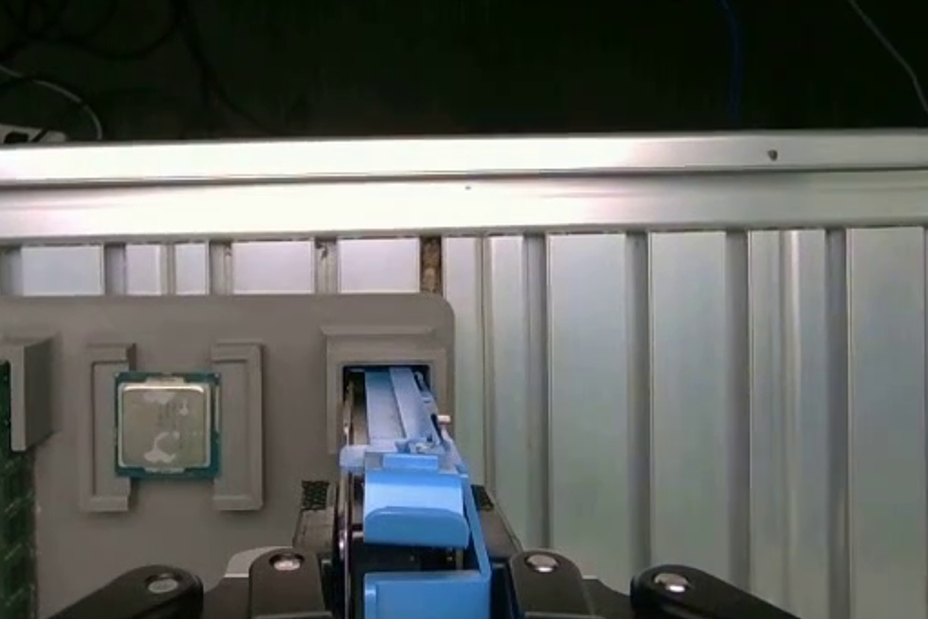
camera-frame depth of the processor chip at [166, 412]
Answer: 10.0 in from the camera.
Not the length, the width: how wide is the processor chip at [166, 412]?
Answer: Best guess: 1.4 in.
